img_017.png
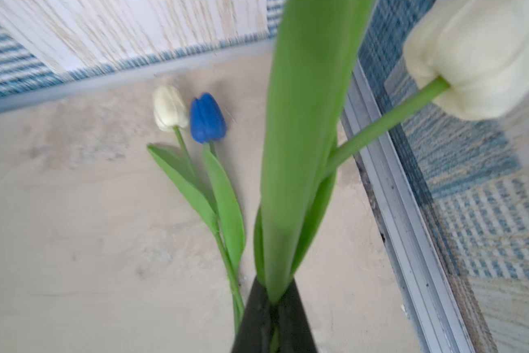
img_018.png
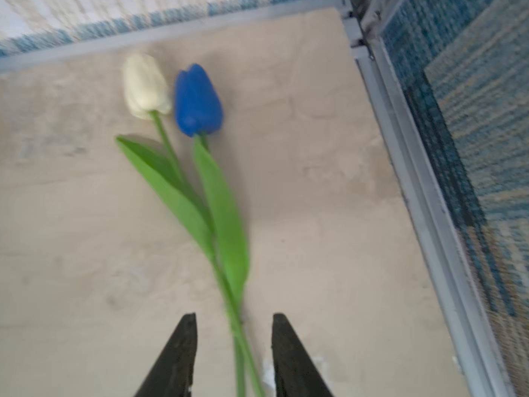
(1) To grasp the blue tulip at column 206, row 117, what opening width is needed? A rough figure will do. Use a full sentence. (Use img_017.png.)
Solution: A grasp on the blue tulip at column 206, row 117 requires a jaw opening of about 31 mm.
